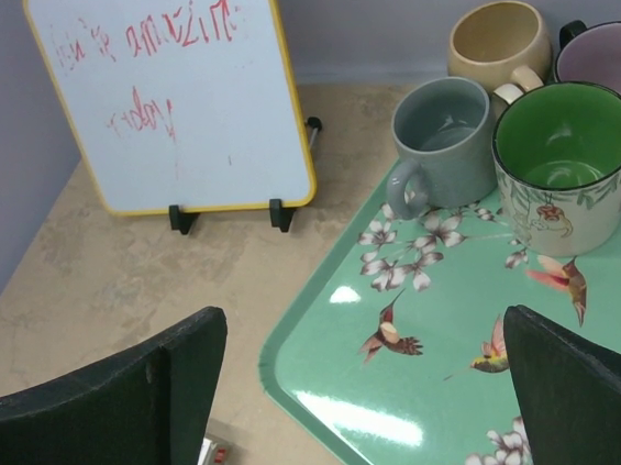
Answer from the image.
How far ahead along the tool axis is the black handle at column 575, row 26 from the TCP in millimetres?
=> 358 millimeters
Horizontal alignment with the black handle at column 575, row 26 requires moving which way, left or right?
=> Right
